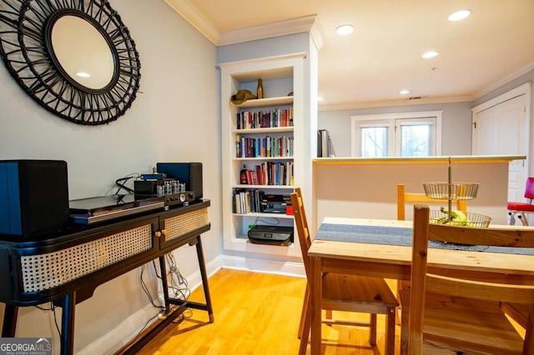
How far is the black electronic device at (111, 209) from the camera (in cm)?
113.3
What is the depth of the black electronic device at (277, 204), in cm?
267.0
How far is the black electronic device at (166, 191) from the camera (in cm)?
145.4
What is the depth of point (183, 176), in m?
1.692
